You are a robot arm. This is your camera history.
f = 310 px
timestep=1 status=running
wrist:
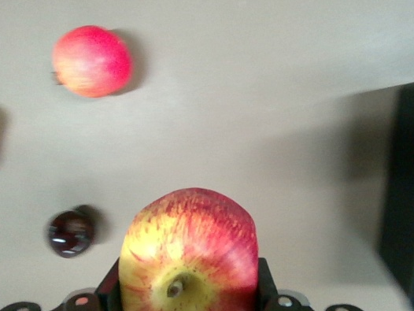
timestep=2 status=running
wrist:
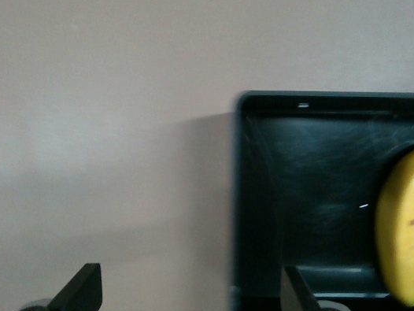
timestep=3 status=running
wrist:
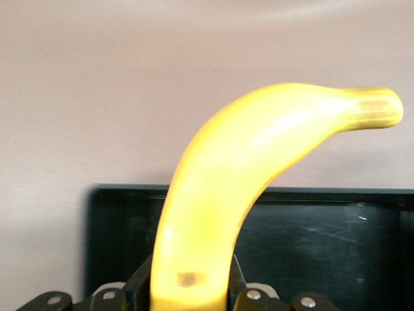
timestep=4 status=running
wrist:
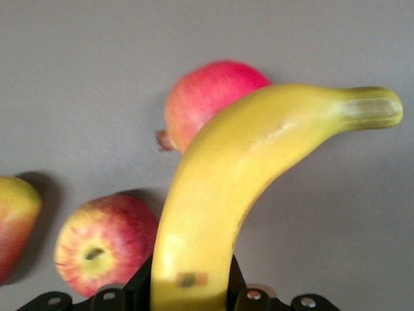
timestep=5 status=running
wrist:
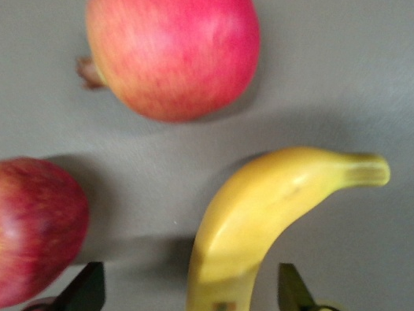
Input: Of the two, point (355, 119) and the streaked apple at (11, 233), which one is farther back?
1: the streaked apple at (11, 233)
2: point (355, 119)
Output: 2
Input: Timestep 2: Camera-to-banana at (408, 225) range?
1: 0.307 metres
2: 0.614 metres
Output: 1
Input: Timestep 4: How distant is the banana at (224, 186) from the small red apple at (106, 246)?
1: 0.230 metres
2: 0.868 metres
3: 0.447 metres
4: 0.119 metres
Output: 4
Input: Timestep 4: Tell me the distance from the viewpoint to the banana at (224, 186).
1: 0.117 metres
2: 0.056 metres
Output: 1
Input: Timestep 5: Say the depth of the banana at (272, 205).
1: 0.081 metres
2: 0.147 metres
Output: 2
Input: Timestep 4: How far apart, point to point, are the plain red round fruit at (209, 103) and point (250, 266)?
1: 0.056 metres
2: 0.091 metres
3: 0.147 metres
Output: 3
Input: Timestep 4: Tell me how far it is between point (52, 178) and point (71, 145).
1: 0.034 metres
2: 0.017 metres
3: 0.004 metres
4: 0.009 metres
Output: 1
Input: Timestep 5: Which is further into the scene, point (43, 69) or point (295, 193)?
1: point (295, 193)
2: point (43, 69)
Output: 2
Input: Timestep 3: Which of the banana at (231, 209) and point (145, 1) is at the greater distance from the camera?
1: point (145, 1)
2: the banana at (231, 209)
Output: 1
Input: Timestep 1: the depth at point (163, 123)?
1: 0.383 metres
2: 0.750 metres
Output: 1
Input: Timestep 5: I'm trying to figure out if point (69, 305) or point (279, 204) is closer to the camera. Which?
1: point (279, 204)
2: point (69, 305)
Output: 2
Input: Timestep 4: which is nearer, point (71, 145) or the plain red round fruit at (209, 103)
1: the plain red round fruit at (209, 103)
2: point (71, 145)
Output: 1
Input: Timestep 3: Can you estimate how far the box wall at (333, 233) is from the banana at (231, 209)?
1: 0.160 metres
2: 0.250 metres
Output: 2
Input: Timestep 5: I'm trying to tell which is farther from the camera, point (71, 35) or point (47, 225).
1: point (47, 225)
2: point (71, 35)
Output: 2
